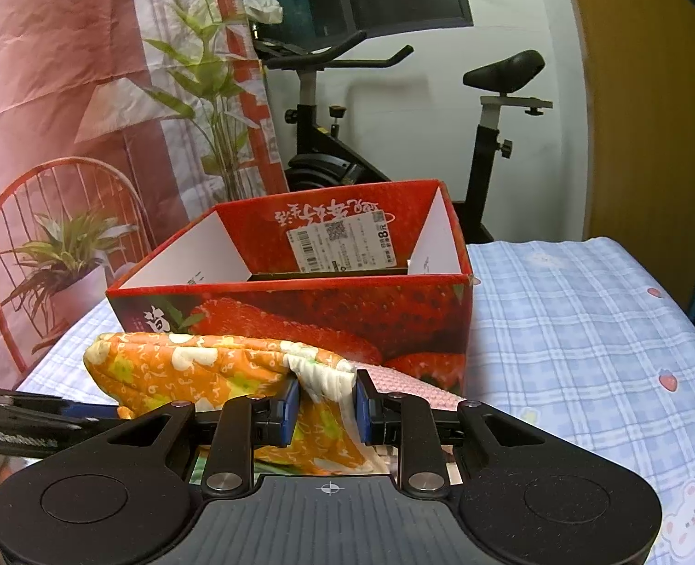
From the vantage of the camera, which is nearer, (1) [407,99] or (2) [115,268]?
(2) [115,268]

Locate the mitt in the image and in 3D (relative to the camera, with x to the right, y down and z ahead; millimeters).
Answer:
(191,370), at (-69, 38, 137)

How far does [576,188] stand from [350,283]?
3.040 ft

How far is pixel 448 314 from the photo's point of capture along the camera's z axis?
20.1 cm

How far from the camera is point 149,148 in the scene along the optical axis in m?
0.64

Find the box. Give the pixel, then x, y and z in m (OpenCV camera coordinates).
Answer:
(306,305), at (-0.026, 0.015, 0.216)

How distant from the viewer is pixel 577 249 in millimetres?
447

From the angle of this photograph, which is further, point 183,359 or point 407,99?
point 407,99

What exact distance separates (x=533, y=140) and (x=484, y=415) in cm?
120.6

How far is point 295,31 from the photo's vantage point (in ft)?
4.15

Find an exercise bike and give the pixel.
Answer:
[307,132]

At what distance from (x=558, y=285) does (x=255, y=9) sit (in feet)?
5.01

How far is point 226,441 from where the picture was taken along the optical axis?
0.07 meters

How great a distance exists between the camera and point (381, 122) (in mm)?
1197

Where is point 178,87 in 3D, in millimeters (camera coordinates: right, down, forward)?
(-403, -486, 668)

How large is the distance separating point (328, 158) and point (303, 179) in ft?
0.38

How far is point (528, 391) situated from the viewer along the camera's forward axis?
0.25 meters

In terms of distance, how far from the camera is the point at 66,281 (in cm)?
50.7

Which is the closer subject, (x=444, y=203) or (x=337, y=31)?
(x=444, y=203)

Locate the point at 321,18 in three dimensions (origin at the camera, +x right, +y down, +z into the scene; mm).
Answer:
(-92, -1174, 1191)
